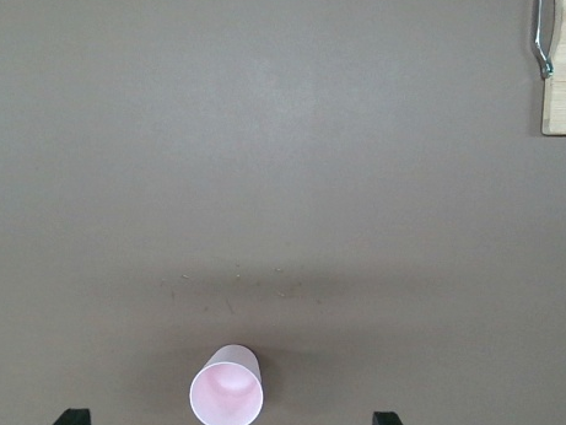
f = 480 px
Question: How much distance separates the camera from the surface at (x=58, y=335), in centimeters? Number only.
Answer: 56.1

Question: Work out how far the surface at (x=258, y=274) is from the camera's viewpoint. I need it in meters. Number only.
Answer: 0.554

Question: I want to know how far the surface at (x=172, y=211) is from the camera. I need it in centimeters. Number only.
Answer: 54.9

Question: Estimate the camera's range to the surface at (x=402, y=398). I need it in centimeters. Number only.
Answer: 56.5

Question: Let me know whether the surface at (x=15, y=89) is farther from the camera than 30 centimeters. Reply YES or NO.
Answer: YES

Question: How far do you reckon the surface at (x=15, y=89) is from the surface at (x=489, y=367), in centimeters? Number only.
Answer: 64.0

